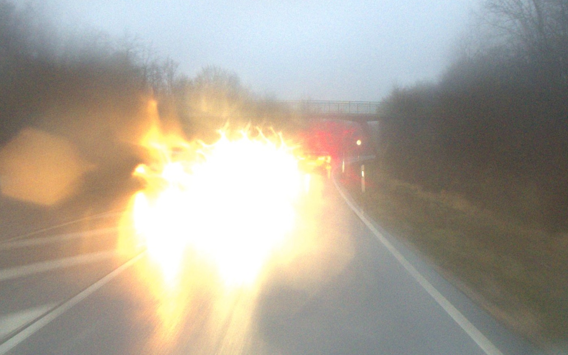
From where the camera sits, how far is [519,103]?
25.6 metres

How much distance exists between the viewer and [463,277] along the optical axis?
8.57 meters

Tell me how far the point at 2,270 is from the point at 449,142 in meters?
25.4

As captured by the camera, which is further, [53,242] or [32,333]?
[53,242]

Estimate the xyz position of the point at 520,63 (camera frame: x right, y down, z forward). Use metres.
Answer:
(12.41, -5.68, 33.94)

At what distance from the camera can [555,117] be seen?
20500mm

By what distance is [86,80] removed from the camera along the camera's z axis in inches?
1700

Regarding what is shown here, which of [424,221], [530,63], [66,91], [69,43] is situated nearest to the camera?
[424,221]

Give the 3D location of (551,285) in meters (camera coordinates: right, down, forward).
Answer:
(3.23, 1.25, 7.89)

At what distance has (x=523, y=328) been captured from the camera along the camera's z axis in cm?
618

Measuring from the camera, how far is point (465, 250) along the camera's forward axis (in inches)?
420

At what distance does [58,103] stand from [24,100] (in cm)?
274

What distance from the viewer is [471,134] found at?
2797 cm

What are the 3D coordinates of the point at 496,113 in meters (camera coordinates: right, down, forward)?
(8.48, -2.44, 25.99)

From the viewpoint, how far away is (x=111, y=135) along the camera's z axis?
149 feet

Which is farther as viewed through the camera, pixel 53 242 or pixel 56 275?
pixel 53 242

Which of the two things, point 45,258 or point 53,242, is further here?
point 53,242

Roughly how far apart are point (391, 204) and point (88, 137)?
26625mm

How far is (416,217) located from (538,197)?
255 inches

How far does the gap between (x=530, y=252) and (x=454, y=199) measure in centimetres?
1279

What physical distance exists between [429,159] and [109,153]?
21.2 m

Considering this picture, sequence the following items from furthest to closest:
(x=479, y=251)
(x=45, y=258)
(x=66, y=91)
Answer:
1. (x=66, y=91)
2. (x=479, y=251)
3. (x=45, y=258)

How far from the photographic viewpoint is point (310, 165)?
3744 centimetres
